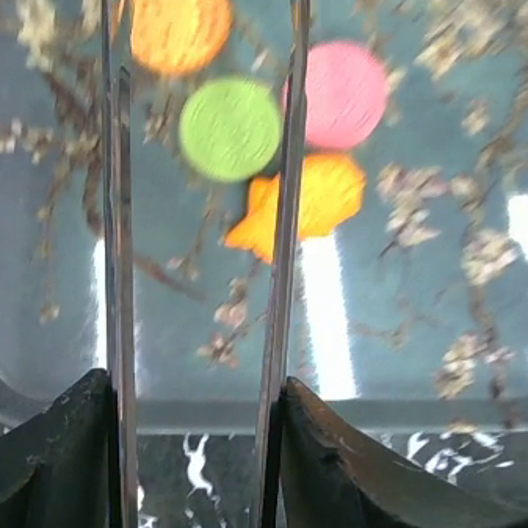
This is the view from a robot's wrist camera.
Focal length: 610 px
### Turn this photo 90° to the right: does the green disc at (231, 119) end up above or below the pink disc at (347, 77)?
above

### Is the orange disc at (182, 10)'s pixel x-coordinate greater than half the image width?
no

### If you average the pixel positions of the pink disc at (347, 77) and the green disc at (231, 119), is the result to the left or right of the pink disc at (347, 77)?
left

### Measuring in pixels up from the bottom edge of the photo, is the green disc at (231, 119) at a greater height than the orange disc at (182, 10)?
no

### Nudging the orange disc at (182, 10) so it sits further from the image's vertical centre line means moving it which way, right or left?
left

